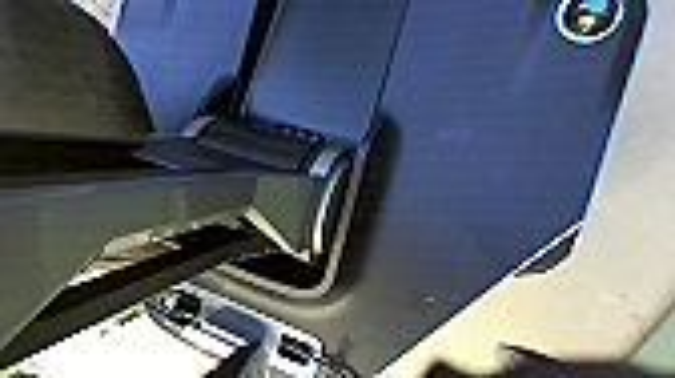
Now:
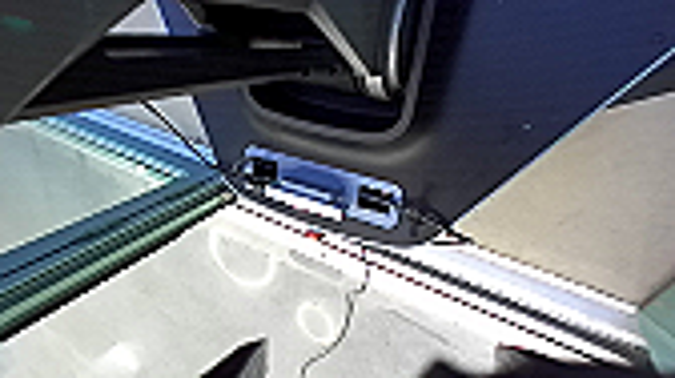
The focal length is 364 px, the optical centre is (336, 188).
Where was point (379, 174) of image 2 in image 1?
[300, 326]
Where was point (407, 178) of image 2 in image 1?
[327, 333]
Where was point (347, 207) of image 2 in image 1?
[267, 355]
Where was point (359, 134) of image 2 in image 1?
[284, 289]
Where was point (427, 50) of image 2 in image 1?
[350, 225]
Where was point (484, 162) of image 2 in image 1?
[395, 327]
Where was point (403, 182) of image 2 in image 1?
[323, 336]
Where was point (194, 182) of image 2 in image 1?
hidden
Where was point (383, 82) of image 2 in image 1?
[308, 252]
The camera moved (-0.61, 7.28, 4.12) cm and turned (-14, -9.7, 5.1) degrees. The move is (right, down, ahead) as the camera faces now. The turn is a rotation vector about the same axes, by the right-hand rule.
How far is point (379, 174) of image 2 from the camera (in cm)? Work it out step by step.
Match in image 1: (300, 326)
Lens distortion: small
Without the rotation = (300, 326) rotated by (14, 9.7, -5.1) degrees = (370, 231)
Shift in y = 231 - 174 = 57 px
Pixels from centre = 231 - 188 = 43 px
Depth = (focal length * move down - pixels from centre * move ahead) / shift = (364 * 7.28 - 43 * 4.12) / 57 = (2649.92 - 177.16) / 57 = 2472.76 / 57 = 43.4 cm
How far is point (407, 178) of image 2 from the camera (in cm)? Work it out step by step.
Match in image 1: (327, 333)
Lens distortion: small
Without the rotation = (327, 333) rotated by (14, 9.7, -5.1) degrees = (396, 236)
Shift in y = 236 - 178 = 58 px
Pixels from centre = 236 - 188 = 48 px
Depth = (focal length * move down - pixels from centre * move ahead) / shift = (364 * 7.28 - 48 * 4.12) / 58 = (2649.92 - 197.76) / 58 = 2452.16 / 58 = 42.3 cm
